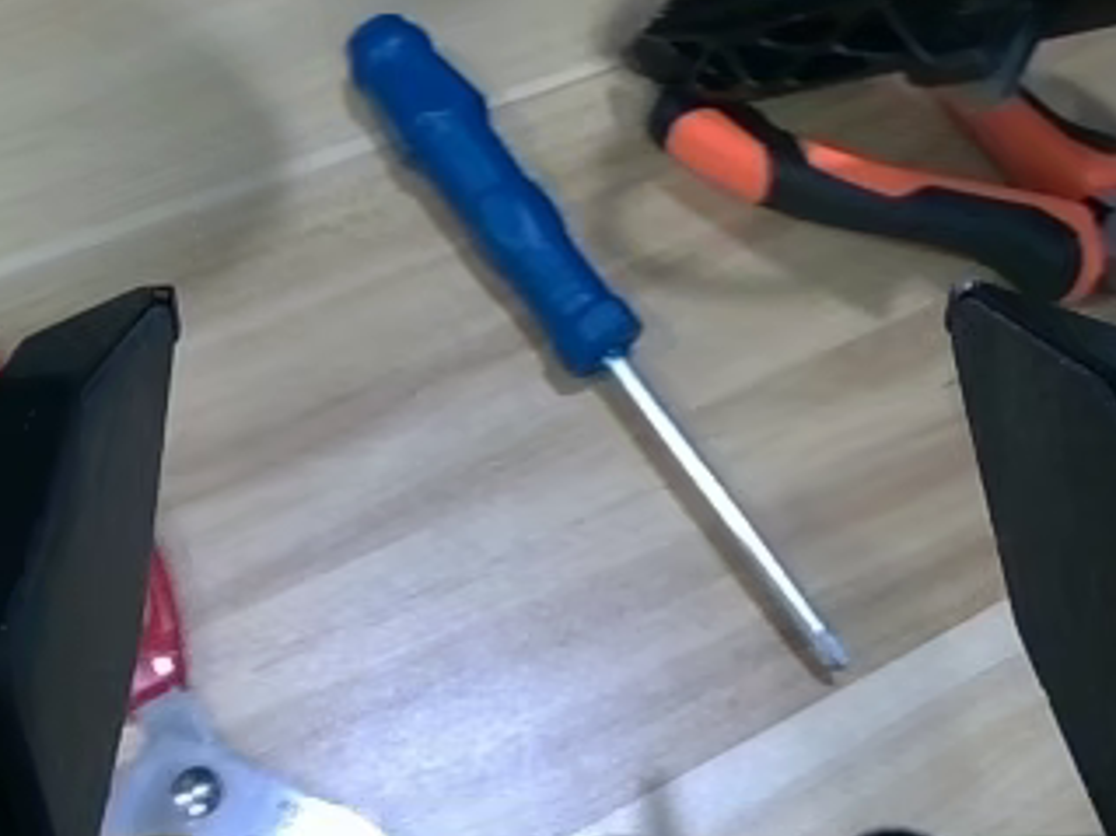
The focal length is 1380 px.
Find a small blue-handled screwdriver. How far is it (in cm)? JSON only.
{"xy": [432, 110], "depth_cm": 27.6}
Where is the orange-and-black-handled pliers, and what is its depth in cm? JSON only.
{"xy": [1068, 232], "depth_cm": 27.8}
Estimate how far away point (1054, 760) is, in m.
0.242
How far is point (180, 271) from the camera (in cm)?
26.9
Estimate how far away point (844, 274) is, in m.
0.287
